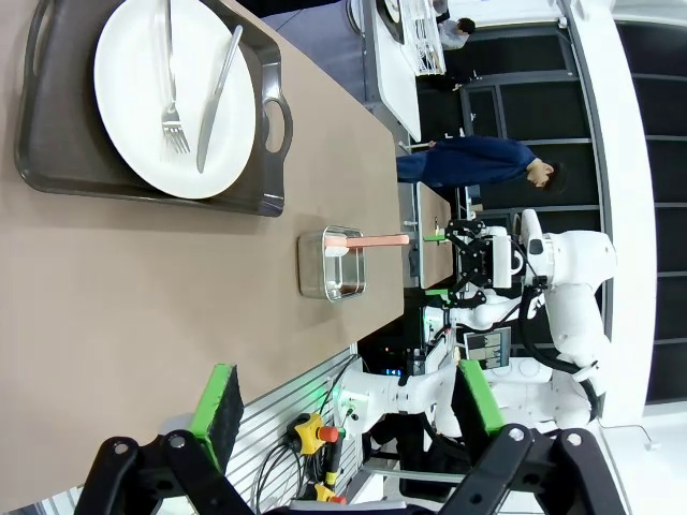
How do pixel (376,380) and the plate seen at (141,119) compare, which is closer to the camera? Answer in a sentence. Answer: I'd say the plate seen at (141,119).
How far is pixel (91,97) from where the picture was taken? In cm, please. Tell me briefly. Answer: 28.9 cm or so.
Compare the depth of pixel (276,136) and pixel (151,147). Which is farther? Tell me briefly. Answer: Probably pixel (276,136).
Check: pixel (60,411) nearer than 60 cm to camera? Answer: Yes.
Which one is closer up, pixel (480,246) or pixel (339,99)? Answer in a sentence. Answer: Pixel (480,246) is closest.
